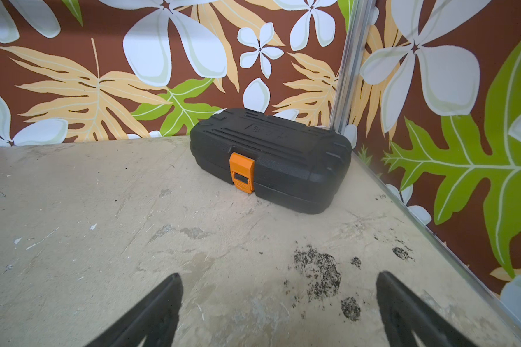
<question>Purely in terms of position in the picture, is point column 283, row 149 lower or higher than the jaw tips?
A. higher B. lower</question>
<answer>A</answer>
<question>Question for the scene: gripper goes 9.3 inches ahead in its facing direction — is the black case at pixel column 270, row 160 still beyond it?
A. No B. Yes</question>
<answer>A</answer>
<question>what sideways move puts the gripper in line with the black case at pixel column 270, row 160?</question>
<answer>Left: 0.5 inches.</answer>
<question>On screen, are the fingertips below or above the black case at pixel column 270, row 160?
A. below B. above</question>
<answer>A</answer>
